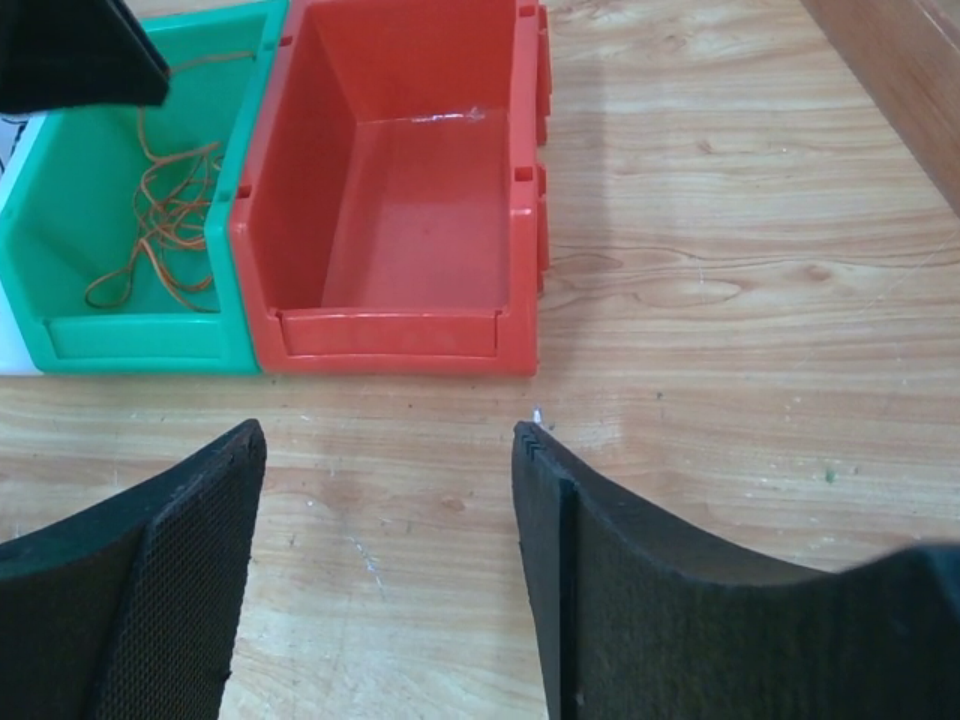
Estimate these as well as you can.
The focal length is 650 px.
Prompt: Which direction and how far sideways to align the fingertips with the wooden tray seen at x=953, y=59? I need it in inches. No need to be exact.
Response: 9 in to the right

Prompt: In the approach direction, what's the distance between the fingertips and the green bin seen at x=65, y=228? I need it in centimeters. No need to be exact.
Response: 17 cm

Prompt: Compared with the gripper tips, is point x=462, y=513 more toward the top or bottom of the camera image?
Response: bottom

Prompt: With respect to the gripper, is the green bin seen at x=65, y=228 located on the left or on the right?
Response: left

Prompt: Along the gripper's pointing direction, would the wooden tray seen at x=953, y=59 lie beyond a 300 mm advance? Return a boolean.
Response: false

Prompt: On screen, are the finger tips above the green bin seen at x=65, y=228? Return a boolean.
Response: false

